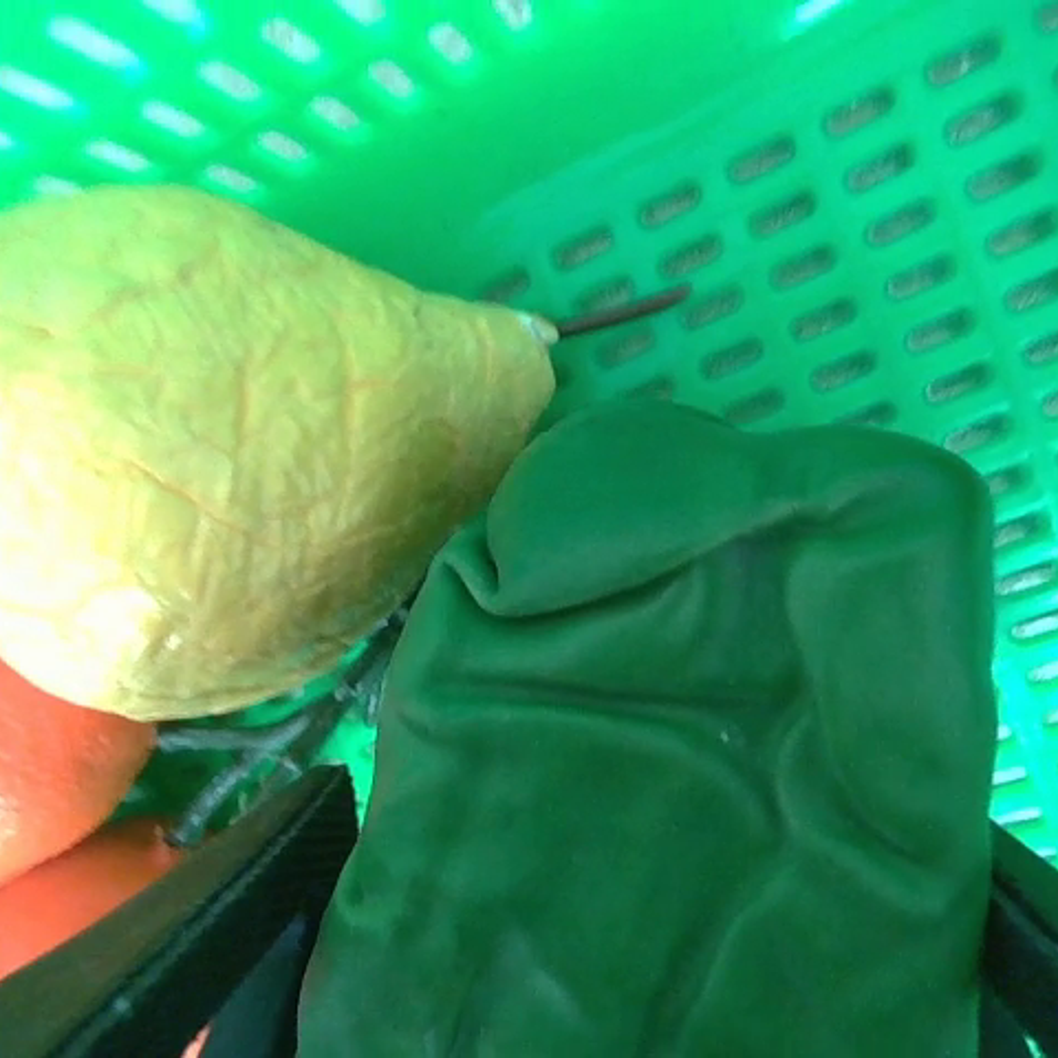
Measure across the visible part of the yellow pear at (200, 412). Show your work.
True size ≈ 5.0 cm
Edge pixels: (91, 707), (271, 224)
Size in the image = sqrt((271 - 91)^2 + (707 - 224)^2) = 515 px
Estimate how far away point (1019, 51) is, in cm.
9.2
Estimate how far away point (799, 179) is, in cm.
10.0
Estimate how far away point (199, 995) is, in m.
0.07
